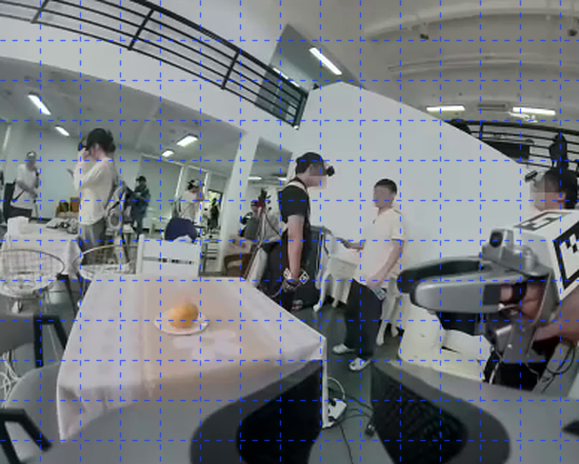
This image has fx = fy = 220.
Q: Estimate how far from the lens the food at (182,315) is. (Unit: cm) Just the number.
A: 60
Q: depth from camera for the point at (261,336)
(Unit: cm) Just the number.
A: 65
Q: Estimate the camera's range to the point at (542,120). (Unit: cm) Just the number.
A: 343
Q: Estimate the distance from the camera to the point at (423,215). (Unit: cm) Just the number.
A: 224
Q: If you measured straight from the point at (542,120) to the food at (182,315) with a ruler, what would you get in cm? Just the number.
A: 839
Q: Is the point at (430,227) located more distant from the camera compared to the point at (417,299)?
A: Yes
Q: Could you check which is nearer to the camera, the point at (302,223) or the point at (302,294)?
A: point at (302,223)
